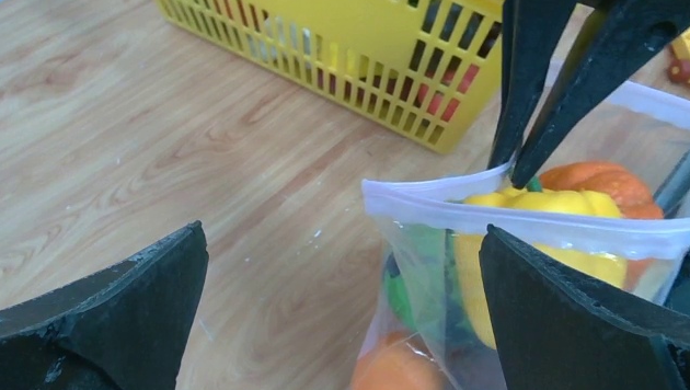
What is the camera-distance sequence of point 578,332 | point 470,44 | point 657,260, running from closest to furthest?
point 578,332, point 657,260, point 470,44

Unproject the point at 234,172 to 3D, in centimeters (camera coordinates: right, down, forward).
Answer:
(-11.2, -2.3, 48.3)

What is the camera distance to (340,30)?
40.0cm

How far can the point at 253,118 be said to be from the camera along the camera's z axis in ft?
1.686

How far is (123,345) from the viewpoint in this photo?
0.094 metres

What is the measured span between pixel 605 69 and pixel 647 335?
0.103 meters

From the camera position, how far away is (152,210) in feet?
1.512

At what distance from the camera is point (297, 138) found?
0.505m

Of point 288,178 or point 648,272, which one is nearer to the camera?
point 648,272

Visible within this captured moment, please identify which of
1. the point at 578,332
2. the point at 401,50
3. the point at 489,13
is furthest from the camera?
the point at 401,50

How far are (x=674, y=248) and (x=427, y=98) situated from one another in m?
0.283

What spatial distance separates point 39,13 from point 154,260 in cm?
60.7

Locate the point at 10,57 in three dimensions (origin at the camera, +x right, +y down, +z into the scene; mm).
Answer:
(-383, -157, 533)

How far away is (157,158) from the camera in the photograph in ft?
1.596

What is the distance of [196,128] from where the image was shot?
1.655 feet

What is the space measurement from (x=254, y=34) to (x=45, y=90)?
24.6 centimetres

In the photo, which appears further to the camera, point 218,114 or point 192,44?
point 192,44

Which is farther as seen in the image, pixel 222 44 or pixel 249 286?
pixel 222 44

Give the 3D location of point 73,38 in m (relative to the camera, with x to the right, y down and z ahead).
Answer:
(-0.320, -0.184, 0.550)

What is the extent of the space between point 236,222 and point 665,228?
1.218 ft

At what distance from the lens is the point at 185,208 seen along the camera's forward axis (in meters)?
0.464

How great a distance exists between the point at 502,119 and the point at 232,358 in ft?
1.065

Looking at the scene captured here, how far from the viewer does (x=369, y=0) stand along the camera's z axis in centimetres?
35.3
